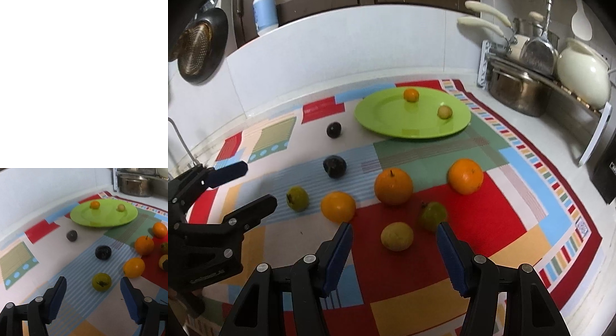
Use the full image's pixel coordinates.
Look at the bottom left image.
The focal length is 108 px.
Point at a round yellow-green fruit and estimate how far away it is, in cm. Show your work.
Location: (101, 281)
Endpoints: (91, 281), (111, 283)
Size in pixels = √((111 - 91)² + (283 - 281)²) = 20 px
Real size ≈ 2.9 cm
Depth = focal length · real size / size in pixels = 108 · 2.9 / 20 = 15.7 cm
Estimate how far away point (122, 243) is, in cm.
23.5
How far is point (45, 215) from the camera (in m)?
0.34
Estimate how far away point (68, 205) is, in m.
0.40
